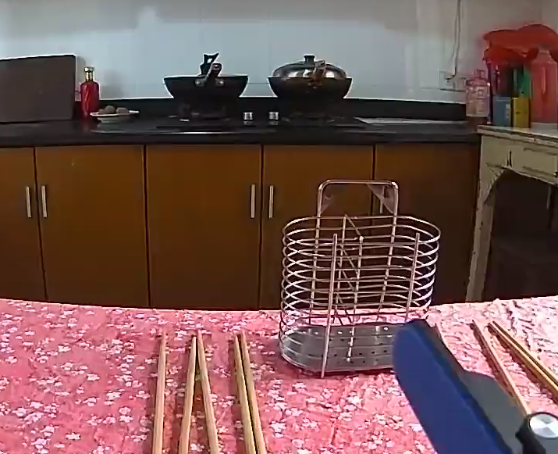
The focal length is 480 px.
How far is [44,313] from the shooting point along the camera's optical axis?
1.675ft

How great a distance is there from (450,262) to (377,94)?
83.4 cm

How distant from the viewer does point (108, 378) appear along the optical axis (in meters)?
0.406

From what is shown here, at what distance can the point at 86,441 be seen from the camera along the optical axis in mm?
318

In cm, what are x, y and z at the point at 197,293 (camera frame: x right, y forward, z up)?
(-27.7, 164.6, -23.1)

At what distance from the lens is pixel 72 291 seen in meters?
1.588

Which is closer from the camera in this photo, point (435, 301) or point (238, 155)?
point (238, 155)

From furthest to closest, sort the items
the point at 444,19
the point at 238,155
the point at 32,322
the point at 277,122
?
1. the point at 444,19
2. the point at 277,122
3. the point at 238,155
4. the point at 32,322

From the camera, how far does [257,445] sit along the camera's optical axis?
0.331 m

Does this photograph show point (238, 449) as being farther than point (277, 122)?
No

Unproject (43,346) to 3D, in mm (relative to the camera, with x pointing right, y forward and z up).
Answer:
(-237, 442, -128)

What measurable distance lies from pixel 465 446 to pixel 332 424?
306 mm

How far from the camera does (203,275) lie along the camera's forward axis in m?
1.629

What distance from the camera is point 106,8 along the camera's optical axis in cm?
186.2

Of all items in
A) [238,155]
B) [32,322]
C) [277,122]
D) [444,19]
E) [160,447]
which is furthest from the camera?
[444,19]

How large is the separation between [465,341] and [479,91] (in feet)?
6.099

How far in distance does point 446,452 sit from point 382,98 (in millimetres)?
2153

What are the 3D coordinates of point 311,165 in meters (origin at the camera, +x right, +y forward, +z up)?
(0.109, 1.571, 0.200)

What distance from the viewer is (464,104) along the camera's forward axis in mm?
2152

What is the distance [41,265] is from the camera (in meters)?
1.547

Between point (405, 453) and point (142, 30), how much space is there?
1.997 metres

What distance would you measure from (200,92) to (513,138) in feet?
3.499

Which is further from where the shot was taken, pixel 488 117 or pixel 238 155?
pixel 488 117
